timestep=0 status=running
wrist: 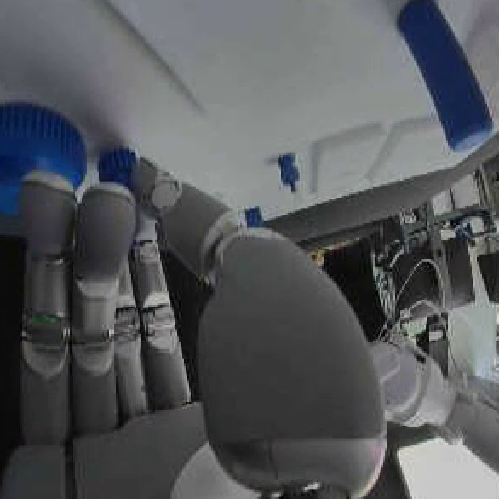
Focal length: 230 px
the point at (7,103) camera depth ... 1.9 in
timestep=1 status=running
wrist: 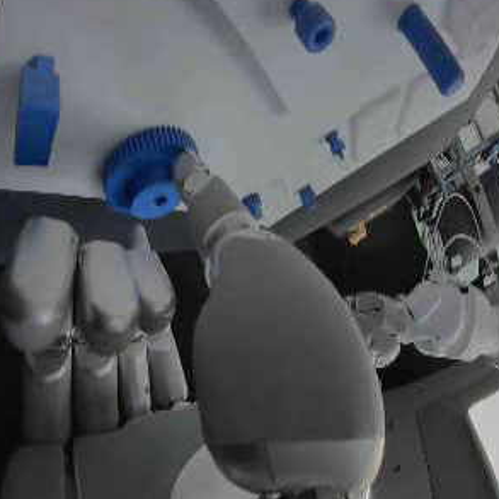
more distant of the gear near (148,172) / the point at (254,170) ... the point at (254,170)
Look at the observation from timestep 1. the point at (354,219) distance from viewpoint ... 60.2 in
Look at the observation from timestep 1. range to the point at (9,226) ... 3.9 in
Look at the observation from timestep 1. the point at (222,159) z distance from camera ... 6.6 in
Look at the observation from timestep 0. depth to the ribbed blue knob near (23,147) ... 2.2 in
